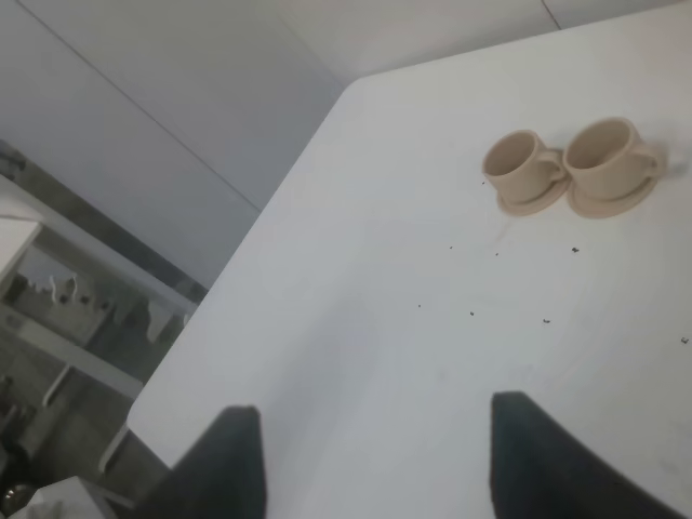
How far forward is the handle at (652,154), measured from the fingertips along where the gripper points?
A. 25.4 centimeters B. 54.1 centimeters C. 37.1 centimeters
C. 37.1 centimeters
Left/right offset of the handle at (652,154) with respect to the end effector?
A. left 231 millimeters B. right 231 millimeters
B. right 231 millimeters
